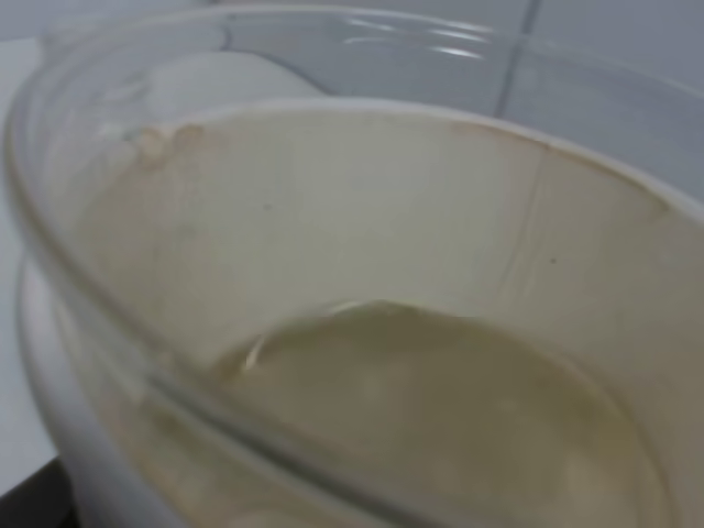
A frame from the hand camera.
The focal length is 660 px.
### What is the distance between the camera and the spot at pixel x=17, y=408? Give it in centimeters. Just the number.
29.3

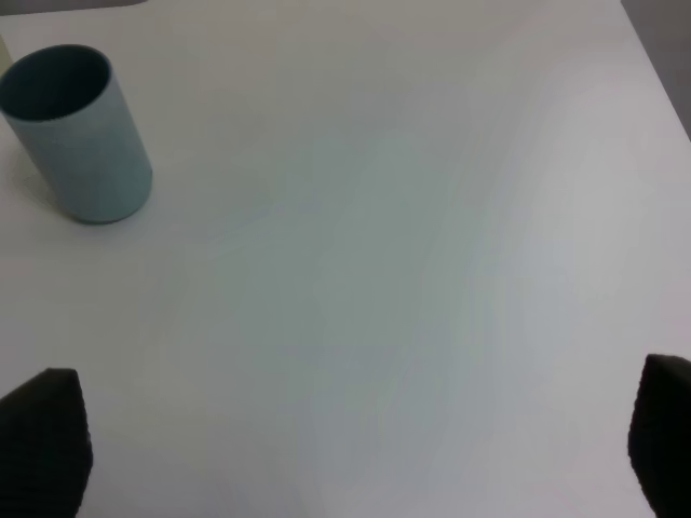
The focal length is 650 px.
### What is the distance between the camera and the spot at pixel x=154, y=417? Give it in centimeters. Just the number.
35.8

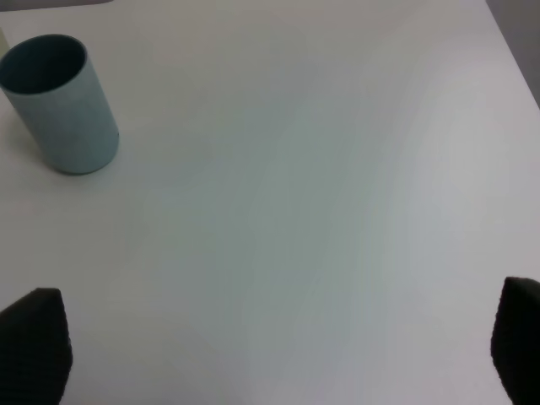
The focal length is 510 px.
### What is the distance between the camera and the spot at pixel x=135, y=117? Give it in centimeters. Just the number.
48.1

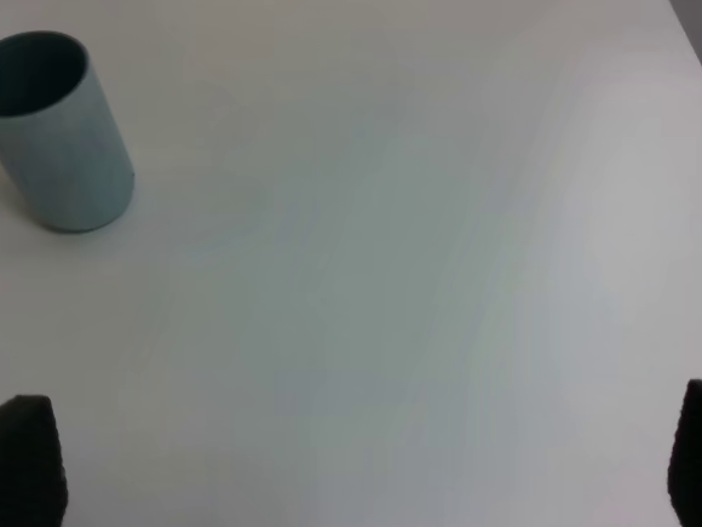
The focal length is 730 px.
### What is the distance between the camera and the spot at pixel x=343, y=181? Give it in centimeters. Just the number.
46.0

